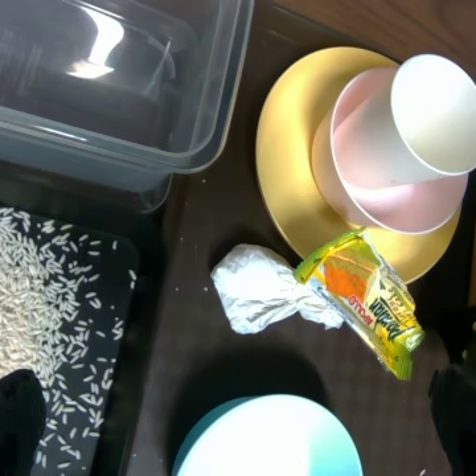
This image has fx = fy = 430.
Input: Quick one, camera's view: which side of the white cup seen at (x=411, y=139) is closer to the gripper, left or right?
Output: Left.
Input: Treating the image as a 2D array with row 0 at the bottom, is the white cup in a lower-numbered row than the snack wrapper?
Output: No.
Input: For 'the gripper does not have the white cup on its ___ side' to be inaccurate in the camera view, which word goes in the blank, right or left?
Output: Right.
